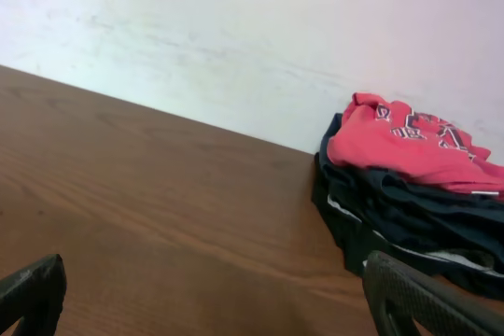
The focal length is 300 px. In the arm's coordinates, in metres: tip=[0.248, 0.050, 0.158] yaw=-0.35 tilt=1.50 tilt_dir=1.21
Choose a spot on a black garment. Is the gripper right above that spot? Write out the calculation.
Black garment: at (445, 220)
Where the gripper would land: below the image
Gap right in the image ≈ 0.280 m
Gap up in the image ≈ 0.202 m
Image right, in the arm's axes = (cos(yaw), sin(yaw)) = (cos(-0.35), sin(-0.35)) = (0.939, -0.343)
Image up, in the arm's axes = (-sin(yaw), cos(yaw)) = (0.343, 0.939)
Move = gap right · image right + gap up · image up = 0.280 · (0.939, -0.343) + 0.202 · (0.343, 0.939) = (0.332, 0.094) m
Goal = tip + move = (0.248, 0.050) + (0.332, 0.094) = (0.580, 0.144) m
Distance to move = √(0.332² + 0.094²) = 0.345 m
Lined up (within 0.02 m)? 0.345 ≥ 0.02, so no
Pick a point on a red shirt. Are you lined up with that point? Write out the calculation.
Red shirt: at (394, 138)
Where the gripper would land: below the image
Gap right in the image ≈ 0.239 m
Gap up in the image ≈ 0.288 m
Image right, in the arm's axes = (cos(yaw), sin(yaw)) = (cos(-0.35), sin(-0.35)) = (0.939, -0.343)
Image up, in the arm's axes = (-sin(yaw), cos(yaw)) = (0.343, 0.939)
Move = gap right · image right + gap up · image up = 0.239 · (0.939, -0.343) + 0.288 · (0.343, 0.939) = (0.323, 0.188) m
Goal = tip + move = (0.248, 0.050) + (0.323, 0.188) = (0.571, 0.238) m
Distance to move = √(0.323² + 0.188²) = 0.374 m
Lined up (within 0.02 m)? 0.374 ≥ 0.02, so no
